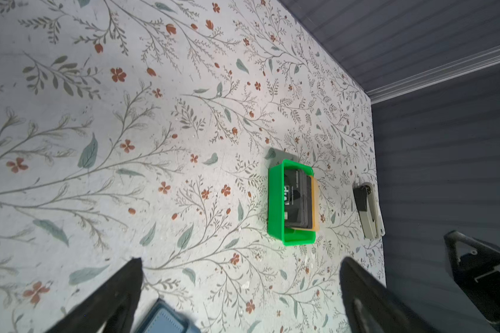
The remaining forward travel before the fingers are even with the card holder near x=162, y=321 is 5.7 cm.
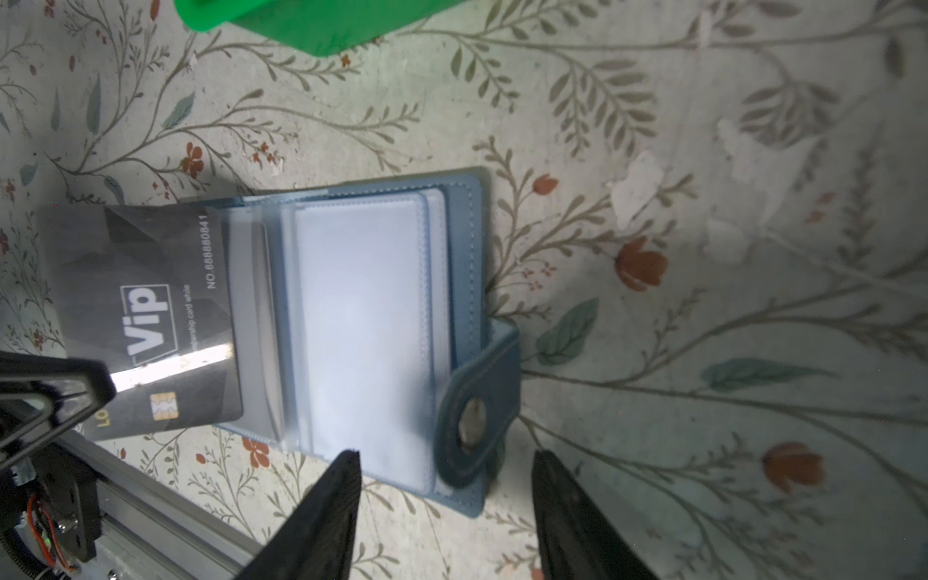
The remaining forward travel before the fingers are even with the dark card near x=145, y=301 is 4.7 cm.
